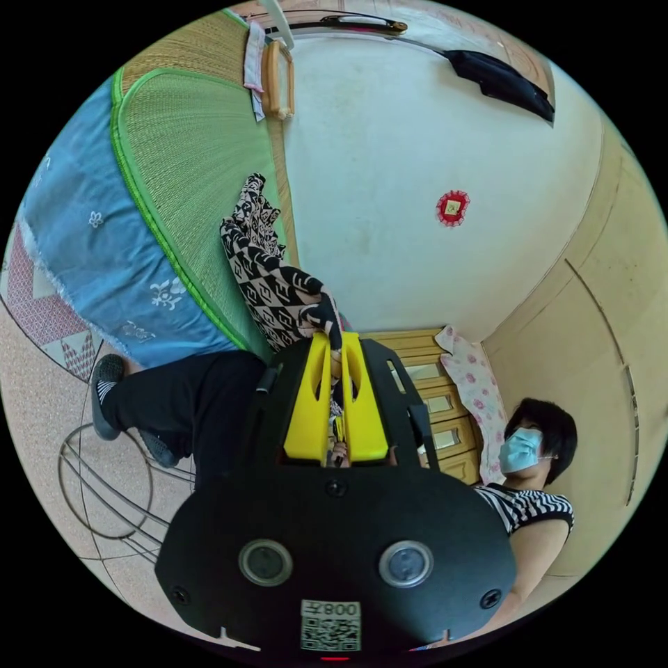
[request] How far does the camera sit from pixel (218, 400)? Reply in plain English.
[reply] Roughly 0.349 m.
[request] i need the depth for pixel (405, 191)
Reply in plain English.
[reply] The camera is 1.122 m from pixel (405, 191).
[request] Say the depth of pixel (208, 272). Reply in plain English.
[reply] It's about 0.329 m away.
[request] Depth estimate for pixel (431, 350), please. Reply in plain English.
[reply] 2.446 m, roughly.
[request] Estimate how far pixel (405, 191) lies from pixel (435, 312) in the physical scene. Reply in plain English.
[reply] 1.638 m or so.
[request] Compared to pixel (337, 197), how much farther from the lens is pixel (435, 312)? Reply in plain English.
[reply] Around 1.191 m, I think.
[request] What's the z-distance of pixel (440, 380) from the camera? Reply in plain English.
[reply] 2.245 m, roughly.
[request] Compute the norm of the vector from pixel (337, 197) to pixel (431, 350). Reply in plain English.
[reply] Around 2.131 m, point to point.
